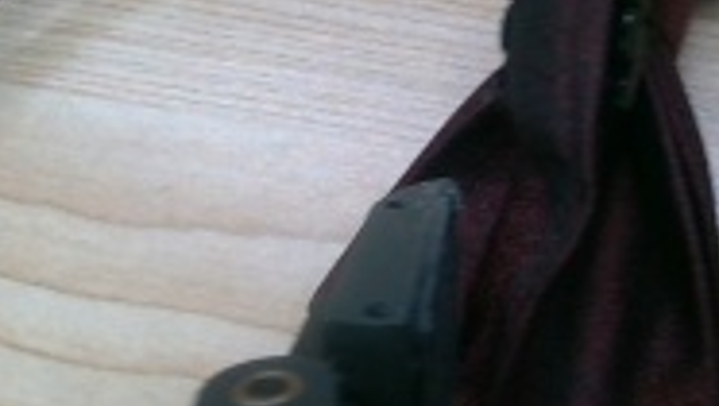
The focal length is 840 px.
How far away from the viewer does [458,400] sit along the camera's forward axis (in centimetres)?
9.9

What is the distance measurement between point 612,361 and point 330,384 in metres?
0.035

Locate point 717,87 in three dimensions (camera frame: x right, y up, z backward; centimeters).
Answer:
(5.0, 1.7, -11.2)

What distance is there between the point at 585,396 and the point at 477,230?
2.3 centimetres

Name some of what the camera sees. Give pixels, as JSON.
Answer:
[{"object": "bow tie", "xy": [589, 249]}]

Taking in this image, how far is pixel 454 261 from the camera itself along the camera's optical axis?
3.44 inches

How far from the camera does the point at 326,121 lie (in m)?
0.130

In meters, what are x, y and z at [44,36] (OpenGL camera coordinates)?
(-0.050, 0.027, -0.151)

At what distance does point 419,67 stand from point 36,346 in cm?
7.0

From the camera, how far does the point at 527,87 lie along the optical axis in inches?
3.62

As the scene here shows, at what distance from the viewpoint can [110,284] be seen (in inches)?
5.30

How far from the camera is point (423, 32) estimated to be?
0.422 feet

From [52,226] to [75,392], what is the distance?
26 millimetres

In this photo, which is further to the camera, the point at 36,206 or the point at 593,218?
the point at 36,206

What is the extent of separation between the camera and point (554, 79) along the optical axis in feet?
0.296

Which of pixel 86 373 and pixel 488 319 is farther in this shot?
pixel 86 373

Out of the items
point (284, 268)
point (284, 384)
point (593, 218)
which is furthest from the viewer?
point (284, 268)

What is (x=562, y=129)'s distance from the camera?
0.295ft
